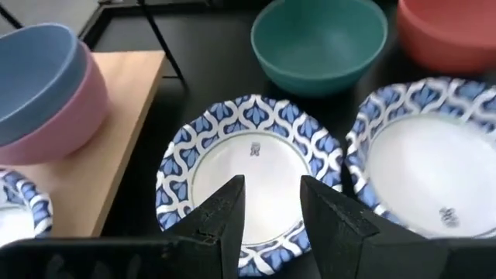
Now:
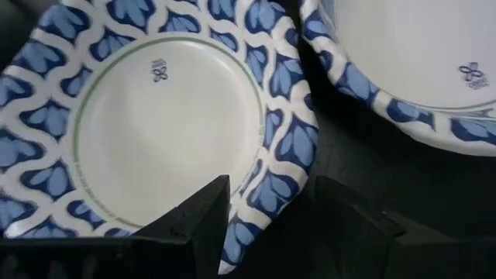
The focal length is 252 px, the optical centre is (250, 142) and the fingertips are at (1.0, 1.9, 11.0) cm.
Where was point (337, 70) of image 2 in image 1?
[359, 185]
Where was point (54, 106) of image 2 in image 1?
[194, 150]
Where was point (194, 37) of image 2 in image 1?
[282, 138]
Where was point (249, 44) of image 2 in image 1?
[314, 155]
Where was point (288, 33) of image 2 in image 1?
[338, 158]
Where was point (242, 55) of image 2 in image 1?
[308, 158]
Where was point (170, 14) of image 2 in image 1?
[274, 123]
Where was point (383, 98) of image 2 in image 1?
[380, 209]
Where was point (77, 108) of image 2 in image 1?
[202, 155]
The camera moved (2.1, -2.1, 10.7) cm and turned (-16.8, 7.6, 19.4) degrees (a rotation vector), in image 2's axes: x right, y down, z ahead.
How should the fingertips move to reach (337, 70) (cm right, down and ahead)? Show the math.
Same point in image 1: (359, 185)
Lens distortion: small, but the point shifts too little to triangulate reliably
Depth by eye ≈ 12.0 cm
Right of the camera = (x − centre x) × depth / focal length = (337 − 250) × 12.0 / 252 = 4.1 cm
Down from the camera = (y − centre y) × depth / focal length = (70 − 142) × 12.0 / 252 = -3.4 cm
From the fingertips = (right, down, depth) − fingertips = (4.1, -3.4, 12.0) − (1.0, 1.9, 11.0) = (3.1, -5.3, 1.0) cm
Would closing now pinch that exact spot? no
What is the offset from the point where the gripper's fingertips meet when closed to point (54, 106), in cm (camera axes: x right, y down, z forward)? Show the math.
Same point in image 1: (194, 150)
Lens distortion: small
With the camera's turn undone = (194, 150) rotated by (16.8, -7.6, -19.4) degrees = (150, 100)
Shift in x = 150 − 54 = 96 px
Pixels from centre = 150 − 250 = -100 px
Depth = (focal length × move right − pixels from centre × move ahead) / shift = (252 × 2.1 − (-100) × 10.7) / 96 = (529.2 − (-1070)) / 96 = 1599.2 / 96 = 16.7 cm
Right of the camera = (x − centre x) × depth / focal length = (54 − 250) × 16.7 / 252 = -13.0 cm
Down from the camera = (y − centre y) × depth / focal length = (106 − 142) × 16.7 / 252 = -2.4 cm
From the fingertips = (right, down, depth) − fingertips = (-13.0, -2.4, 16.7) − (1.0, 1.9, 11.0) = (-14.0, -4.3, 5.7) cm
Would closing now pinch that exact spot? no
